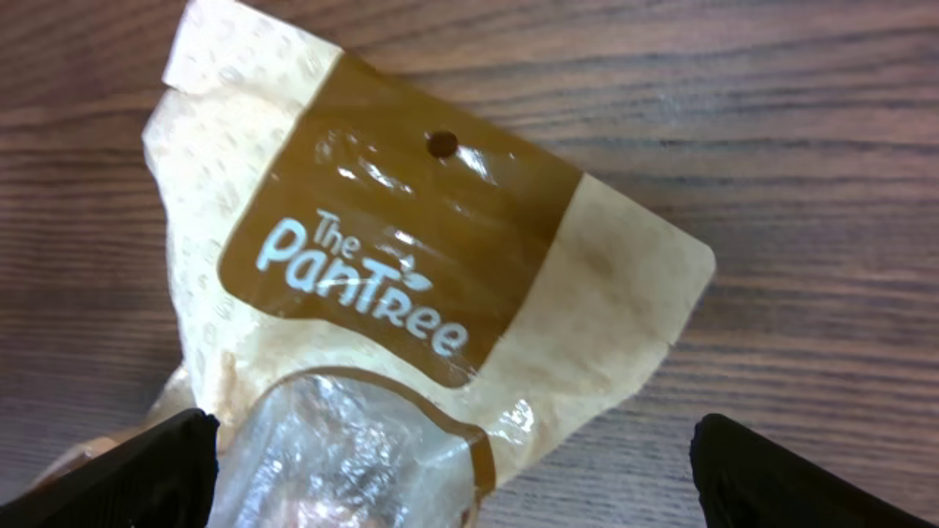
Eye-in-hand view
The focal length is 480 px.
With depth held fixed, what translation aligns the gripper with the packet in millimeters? 2 mm to the right / 23 mm up
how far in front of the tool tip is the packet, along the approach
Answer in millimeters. 35 mm
